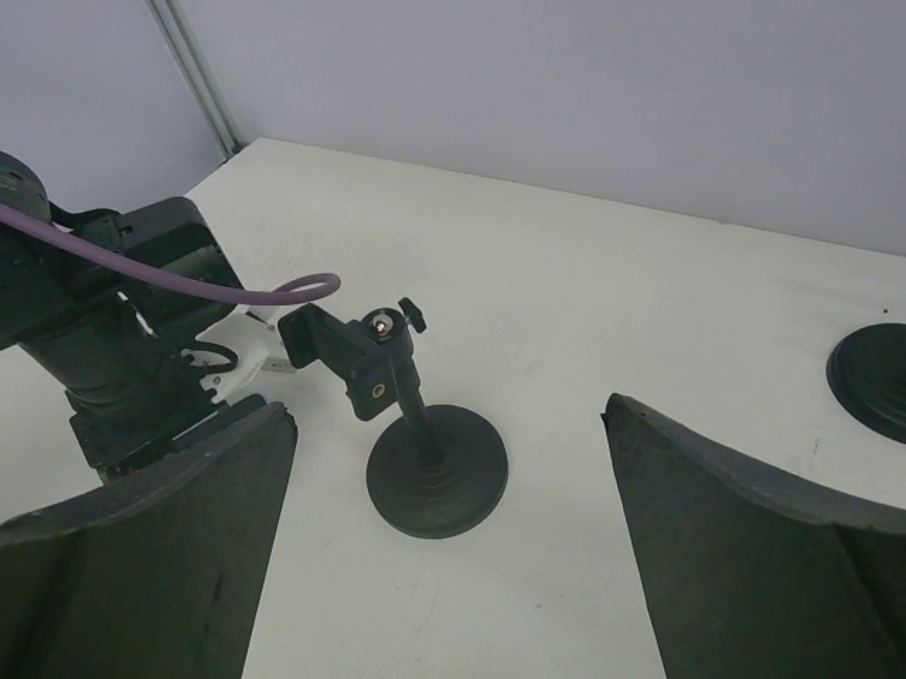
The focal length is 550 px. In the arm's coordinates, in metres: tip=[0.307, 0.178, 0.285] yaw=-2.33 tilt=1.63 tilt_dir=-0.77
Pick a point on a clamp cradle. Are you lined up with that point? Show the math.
Clamp cradle: at (435, 477)
Spot straight below the gripper: (515, 663)
Error right in the image ≈ -0.051 m
Error up in the image ≈ 0.123 m
Image right, in the arm's axes = (cos(yaw), sin(yaw)) = (cos(-2.33), sin(-2.33)) = (-0.688, -0.725)
Image up, in the arm's axes = (-sin(yaw), cos(yaw)) = (0.725, -0.688)
Move = error right × image right + error up × image up = -0.051 × (-0.688, -0.725) + 0.123 × (0.725, -0.688) = (0.124, -0.048) m
New position = tip + move = (0.307, 0.178) + (0.124, -0.048) = (0.431, 0.130) m
Length of the move = √(0.124² + (-0.048)²) = 0.133 m
Lined up (within 0.02 m)? 0.133 ≥ 0.02, so no
